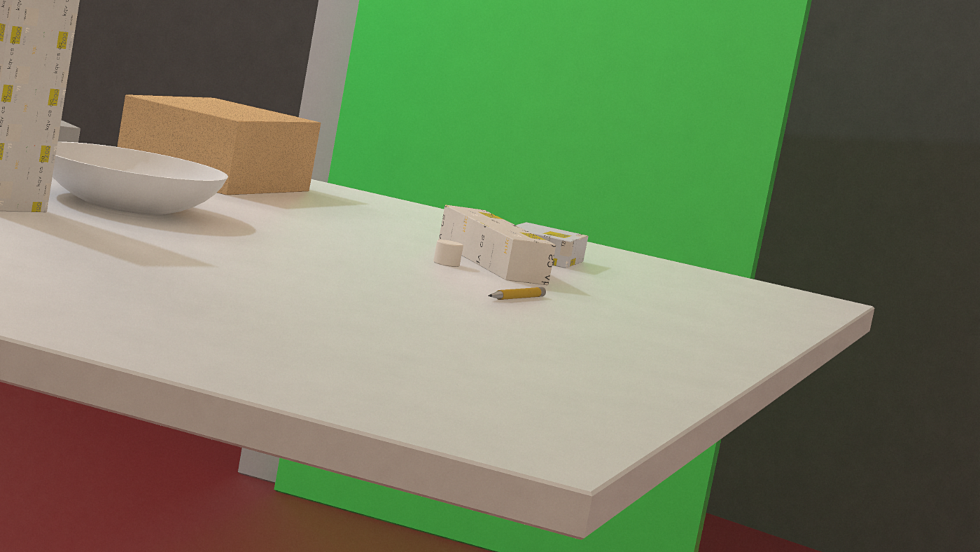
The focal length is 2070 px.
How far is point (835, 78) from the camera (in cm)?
426.3
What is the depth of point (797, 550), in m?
4.278
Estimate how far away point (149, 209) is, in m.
1.966
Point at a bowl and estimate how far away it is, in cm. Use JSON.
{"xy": [132, 185], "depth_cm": 192.9}
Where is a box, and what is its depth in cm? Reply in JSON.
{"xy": [225, 140], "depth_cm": 222.4}
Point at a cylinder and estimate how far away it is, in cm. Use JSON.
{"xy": [448, 253], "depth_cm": 201.3}
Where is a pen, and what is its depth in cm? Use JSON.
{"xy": [519, 293], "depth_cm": 189.1}
